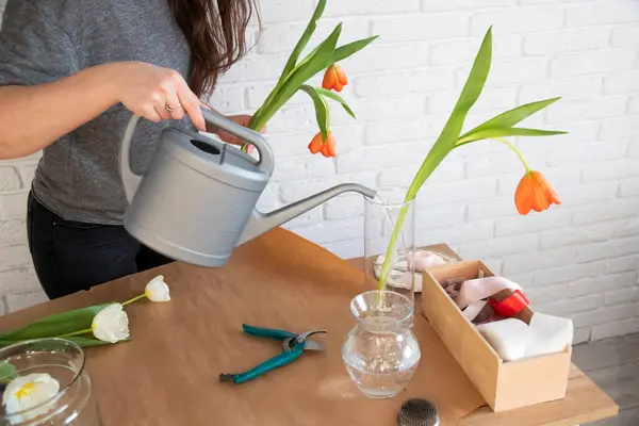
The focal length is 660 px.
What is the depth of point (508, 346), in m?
0.697
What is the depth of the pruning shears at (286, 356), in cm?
79.3
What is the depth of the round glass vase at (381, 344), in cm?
72.9
